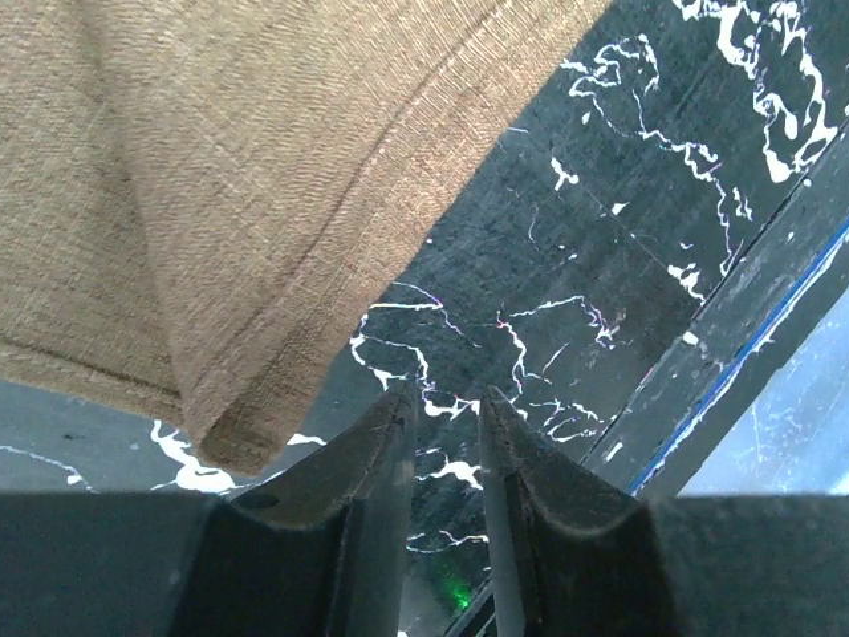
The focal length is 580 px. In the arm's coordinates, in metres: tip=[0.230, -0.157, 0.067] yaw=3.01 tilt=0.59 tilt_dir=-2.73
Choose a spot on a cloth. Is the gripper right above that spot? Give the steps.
Cloth: pixel (189, 162)
Going straight down, the gripper lands at: (365, 300)
Gap right in the image ≈ -0.044 m
Gap up in the image ≈ 0.060 m
Image right, in the arm's axes = (cos(yaw), sin(yaw)) = (cos(3.01), sin(3.01)) = (-0.991, 0.131)
Image up, in the arm's axes = (-sin(yaw), cos(yaw)) = (-0.131, -0.991)
Move = gap right * image right + gap up * image up = -0.044 * (-0.991, 0.131) + 0.060 * (-0.131, -0.991) = (0.036, -0.065) m
Target = tip + move = (0.230, -0.157) + (0.036, -0.065) = (0.266, -0.222) m
Length of the move = sqrt(0.036^2 + (-0.065)^2) = 0.074 m
Lined up (within 0.02 m)? 0.074 >= 0.02, so no
